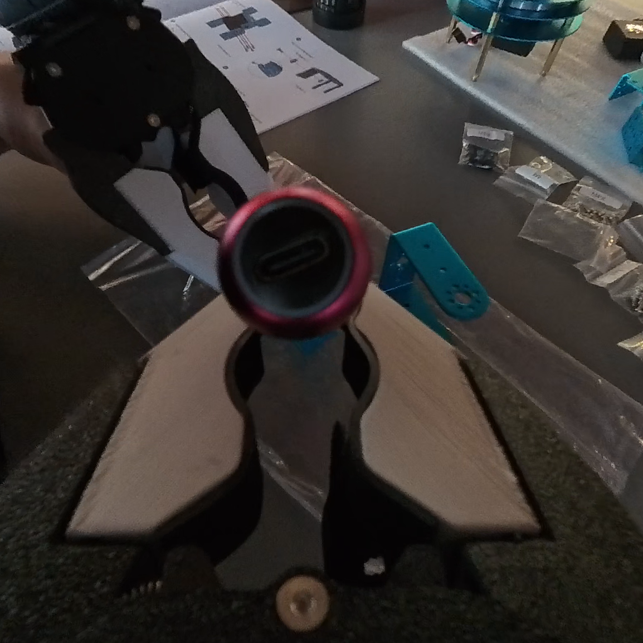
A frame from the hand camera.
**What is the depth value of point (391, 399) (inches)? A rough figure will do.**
about 3 in

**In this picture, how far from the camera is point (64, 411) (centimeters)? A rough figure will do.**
about 24 cm

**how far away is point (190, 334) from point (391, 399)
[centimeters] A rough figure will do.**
about 5 cm

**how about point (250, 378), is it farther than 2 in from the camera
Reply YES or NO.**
YES

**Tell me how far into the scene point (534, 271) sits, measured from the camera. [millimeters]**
about 308 mm

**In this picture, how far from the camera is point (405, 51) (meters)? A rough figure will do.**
about 0.46 m

